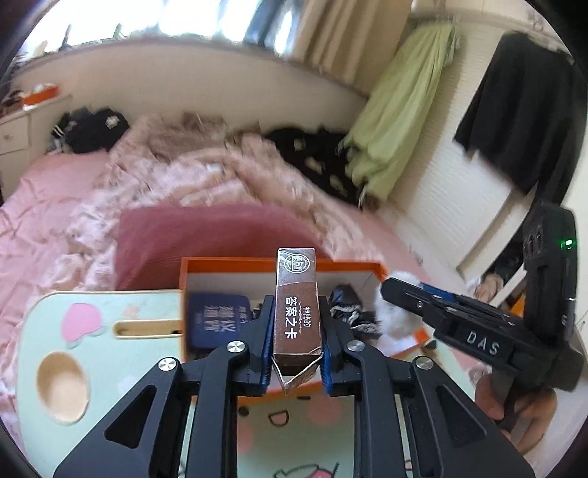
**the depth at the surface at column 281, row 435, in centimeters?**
15.5 cm, roughly.

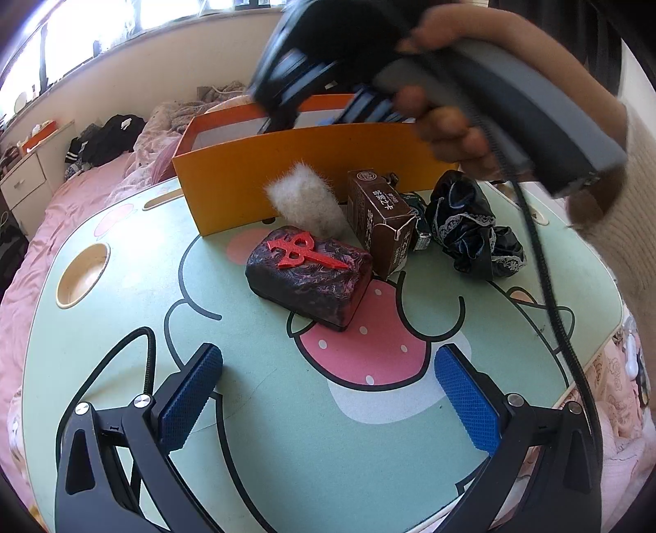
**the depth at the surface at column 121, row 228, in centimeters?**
18.5 cm, roughly.

